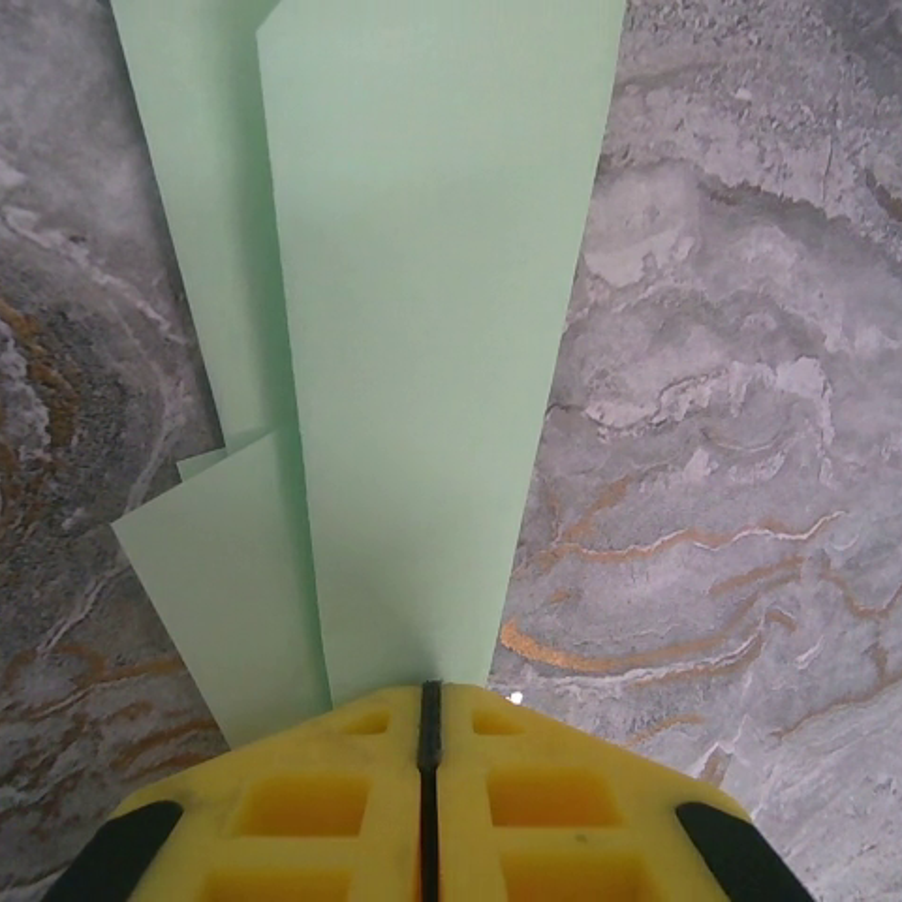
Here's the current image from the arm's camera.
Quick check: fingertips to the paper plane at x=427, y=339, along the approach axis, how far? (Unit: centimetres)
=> 1.2 centimetres.
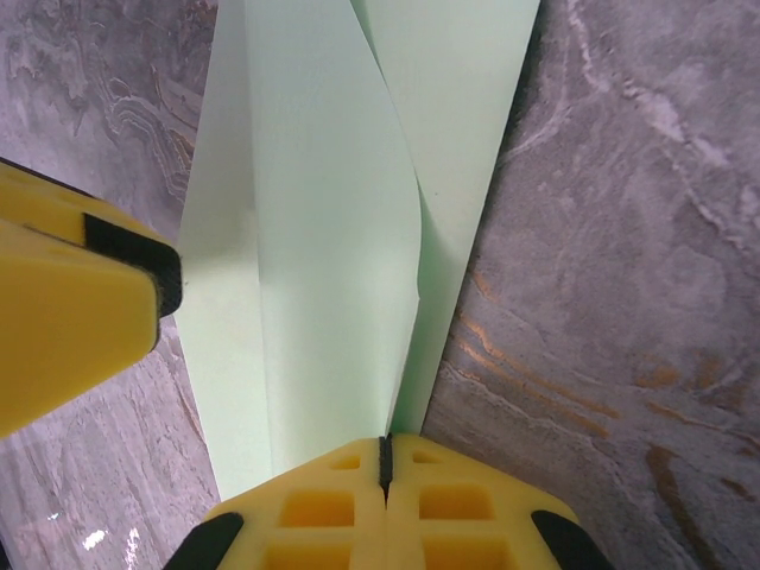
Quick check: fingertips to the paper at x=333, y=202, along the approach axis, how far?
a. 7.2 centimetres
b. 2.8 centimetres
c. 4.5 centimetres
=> b. 2.8 centimetres
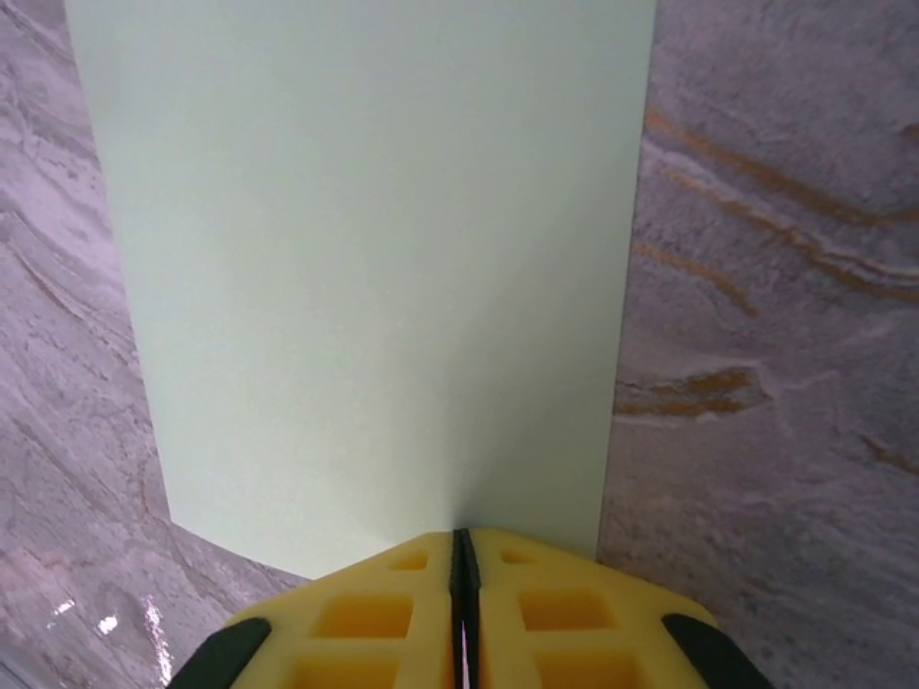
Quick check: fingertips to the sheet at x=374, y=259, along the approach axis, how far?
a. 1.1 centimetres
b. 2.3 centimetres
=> a. 1.1 centimetres
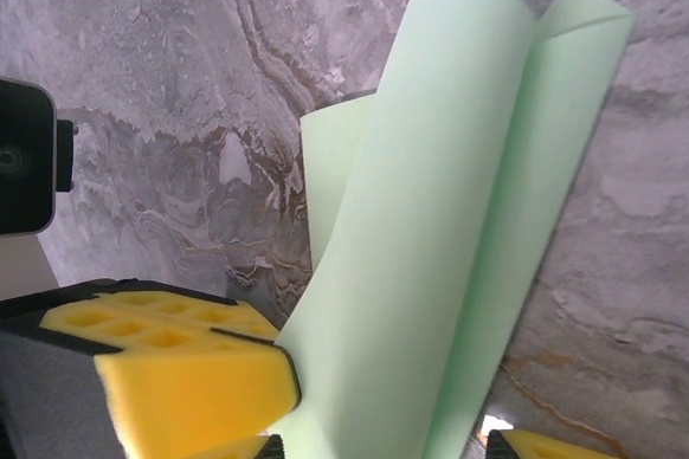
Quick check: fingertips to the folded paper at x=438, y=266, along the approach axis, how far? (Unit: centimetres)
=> 1.4 centimetres.
